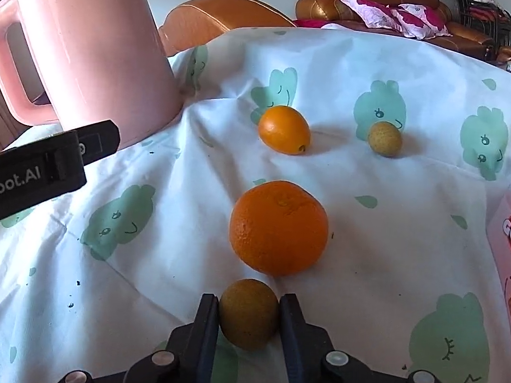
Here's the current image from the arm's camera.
I'm wondering whether the orange at (278,225) is less wide than 19 millimetres. Yes or no?
Answer: no
